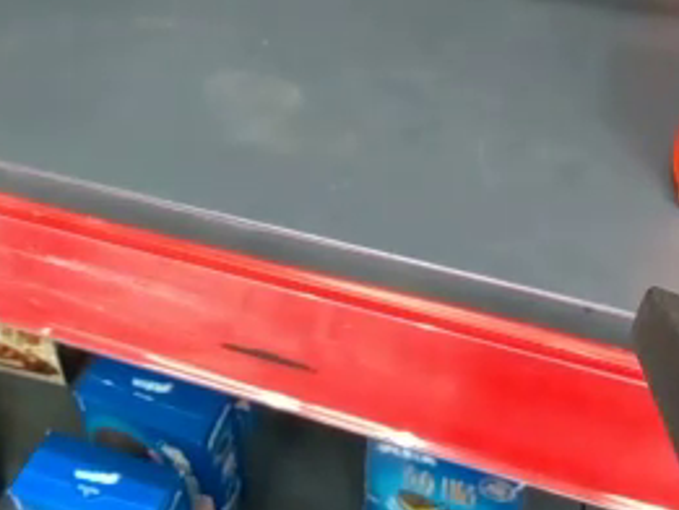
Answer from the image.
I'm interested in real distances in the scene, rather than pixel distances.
Q1. What's the distance between pixel (58, 399) and pixel (604, 42)?
A1. 49.9cm

Q2. Ranking pixel (485, 180) and pixel (58, 399) by distance from the camera, which comes out farther?
A2. pixel (58, 399)

Q3. What's the camera depth reading for pixel (68, 271)?
A3. 23.7cm

Q4. From pixel (636, 461), how far is pixel (115, 232)?
A4. 14.8cm

Q5. Along the viewing direction, how far away is pixel (115, 232)?
A5. 23.0cm

